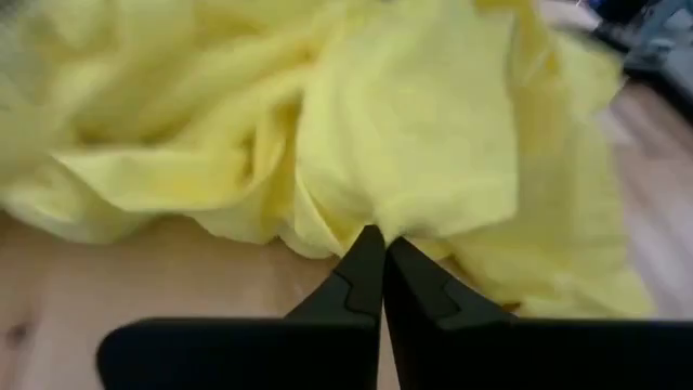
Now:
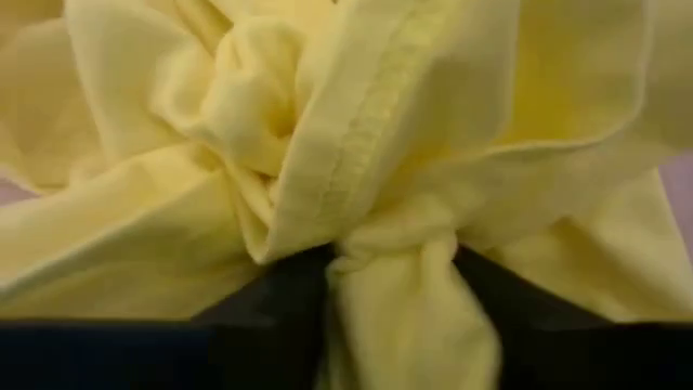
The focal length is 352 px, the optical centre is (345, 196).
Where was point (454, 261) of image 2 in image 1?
on the gripper
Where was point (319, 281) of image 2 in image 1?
on the gripper
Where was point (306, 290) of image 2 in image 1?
on the gripper
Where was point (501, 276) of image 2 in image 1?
on the gripper
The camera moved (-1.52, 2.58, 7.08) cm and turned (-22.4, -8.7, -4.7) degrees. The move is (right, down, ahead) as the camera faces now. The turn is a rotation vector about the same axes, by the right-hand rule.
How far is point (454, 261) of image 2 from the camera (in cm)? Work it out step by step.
Same point in image 1: it moves with the camera, so can't triangulate
Depth by eye ≈ 8.3 cm
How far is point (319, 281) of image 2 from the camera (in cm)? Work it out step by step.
Same point in image 1: it moves with the camera, so can't triangulate
Depth by eye ≈ 7.8 cm
